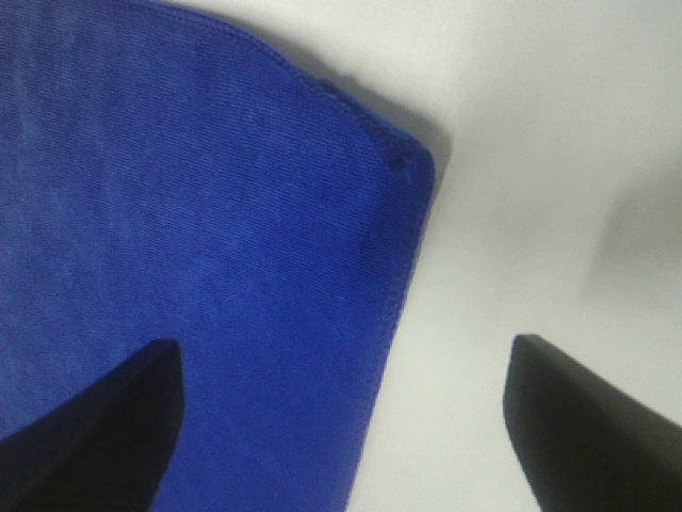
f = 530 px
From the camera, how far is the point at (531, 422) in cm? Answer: 10.7
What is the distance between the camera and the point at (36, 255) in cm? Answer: 24.6
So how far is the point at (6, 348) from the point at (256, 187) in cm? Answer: 18.0
